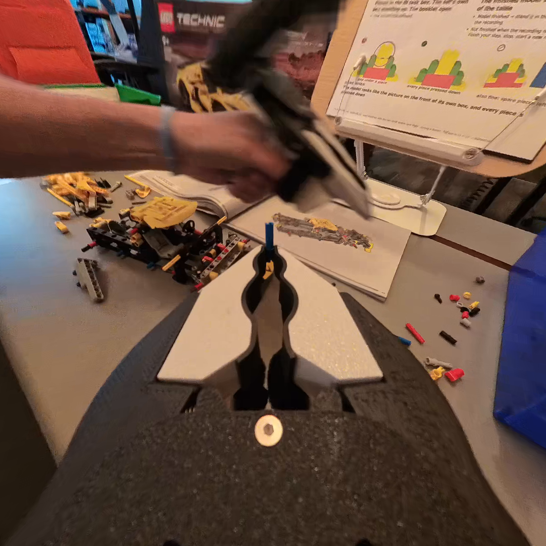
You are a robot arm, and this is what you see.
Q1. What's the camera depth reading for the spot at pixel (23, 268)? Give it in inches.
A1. Maybe 11 inches.

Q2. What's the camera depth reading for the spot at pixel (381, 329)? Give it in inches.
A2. Maybe 3 inches.

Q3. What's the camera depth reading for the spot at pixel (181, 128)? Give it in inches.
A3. Maybe 8 inches.

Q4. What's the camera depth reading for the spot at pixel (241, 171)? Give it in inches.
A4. Maybe 9 inches.

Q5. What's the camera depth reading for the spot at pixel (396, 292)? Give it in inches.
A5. Maybe 12 inches.

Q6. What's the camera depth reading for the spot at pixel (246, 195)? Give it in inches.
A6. Maybe 10 inches.

